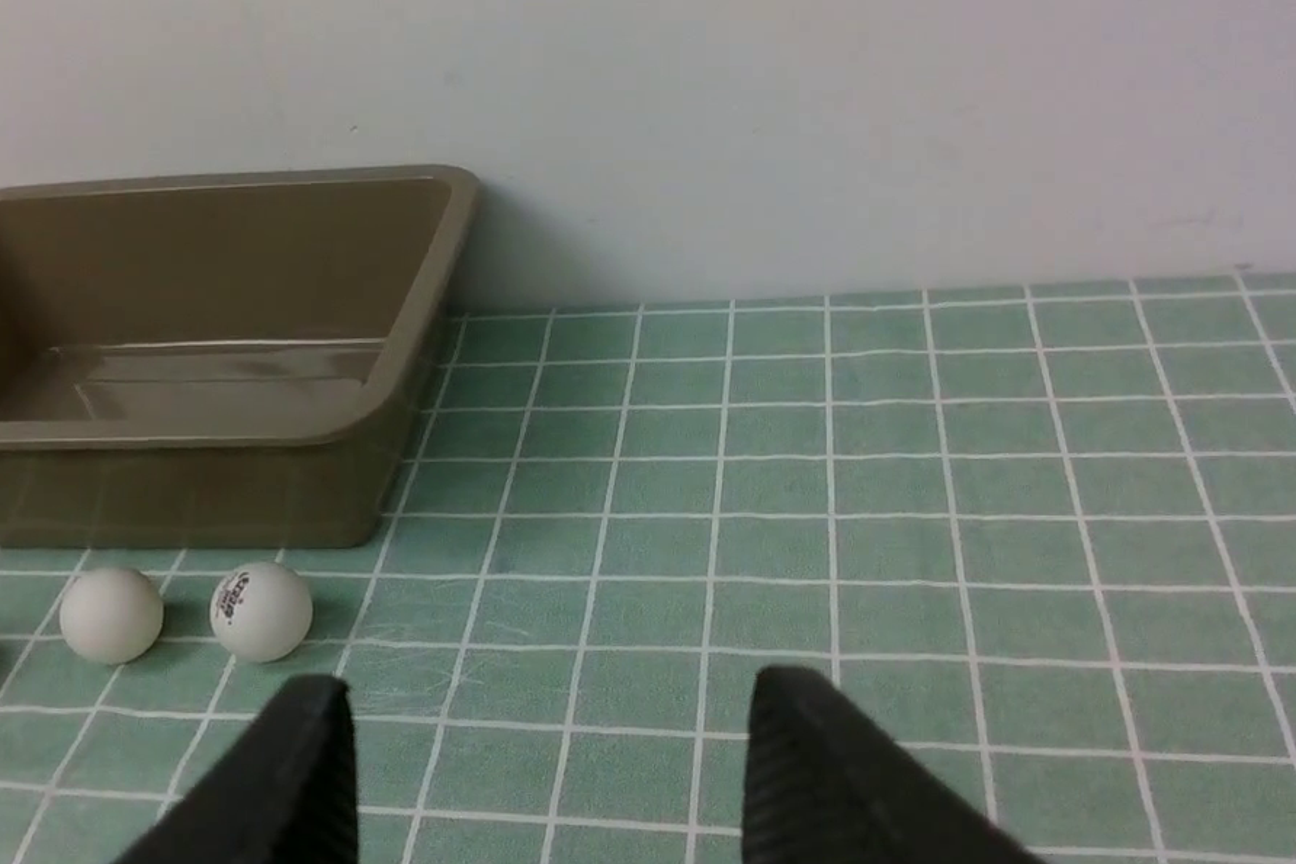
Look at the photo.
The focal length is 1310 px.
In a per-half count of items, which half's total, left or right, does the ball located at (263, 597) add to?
Left.
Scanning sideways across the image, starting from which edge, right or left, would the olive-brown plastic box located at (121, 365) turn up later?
Right.
